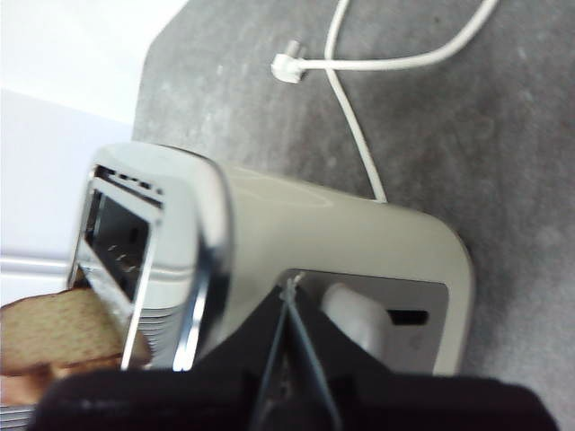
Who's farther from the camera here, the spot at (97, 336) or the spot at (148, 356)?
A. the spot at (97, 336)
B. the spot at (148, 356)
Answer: A
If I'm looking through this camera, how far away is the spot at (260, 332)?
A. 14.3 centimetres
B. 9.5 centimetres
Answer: B
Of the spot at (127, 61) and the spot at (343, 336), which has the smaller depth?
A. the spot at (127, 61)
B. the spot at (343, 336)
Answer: B
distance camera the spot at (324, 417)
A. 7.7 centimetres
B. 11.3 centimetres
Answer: A
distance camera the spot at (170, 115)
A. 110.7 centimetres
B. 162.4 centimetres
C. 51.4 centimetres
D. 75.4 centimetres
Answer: D
